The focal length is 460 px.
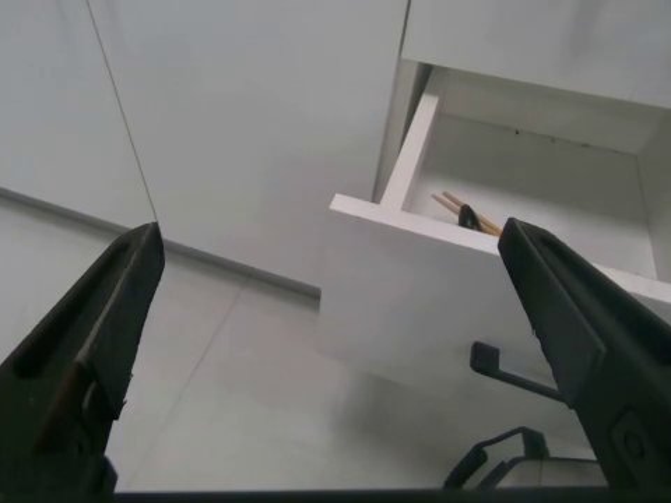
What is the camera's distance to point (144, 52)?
0.57 metres

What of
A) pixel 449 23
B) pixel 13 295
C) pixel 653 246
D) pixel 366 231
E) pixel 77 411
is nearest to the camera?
pixel 77 411

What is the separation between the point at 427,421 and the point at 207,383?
389 mm

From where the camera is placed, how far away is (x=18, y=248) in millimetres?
948

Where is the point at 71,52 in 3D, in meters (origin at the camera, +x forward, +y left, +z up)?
(0.605, 0.368, 0.278)

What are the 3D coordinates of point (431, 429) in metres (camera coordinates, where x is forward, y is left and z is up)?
(0.783, -0.160, -0.303)

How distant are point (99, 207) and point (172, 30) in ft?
1.49

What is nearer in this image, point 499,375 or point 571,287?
point 571,287

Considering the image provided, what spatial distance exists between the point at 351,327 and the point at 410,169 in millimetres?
156

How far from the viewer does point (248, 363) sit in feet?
2.70

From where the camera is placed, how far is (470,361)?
387 millimetres

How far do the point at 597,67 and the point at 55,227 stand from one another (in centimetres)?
104.6

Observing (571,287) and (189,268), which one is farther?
(189,268)

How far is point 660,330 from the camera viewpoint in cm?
8.7

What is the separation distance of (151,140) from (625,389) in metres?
0.72

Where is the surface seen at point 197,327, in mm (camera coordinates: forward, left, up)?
(857, 267, -146)

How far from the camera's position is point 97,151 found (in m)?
0.74

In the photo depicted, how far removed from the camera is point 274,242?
769 millimetres

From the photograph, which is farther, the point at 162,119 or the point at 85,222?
the point at 85,222

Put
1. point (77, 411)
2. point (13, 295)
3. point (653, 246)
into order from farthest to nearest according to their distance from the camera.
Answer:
point (13, 295)
point (653, 246)
point (77, 411)

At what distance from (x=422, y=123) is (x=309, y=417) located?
20.76 inches

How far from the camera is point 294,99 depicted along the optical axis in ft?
1.85

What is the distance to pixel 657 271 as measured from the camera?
579 millimetres
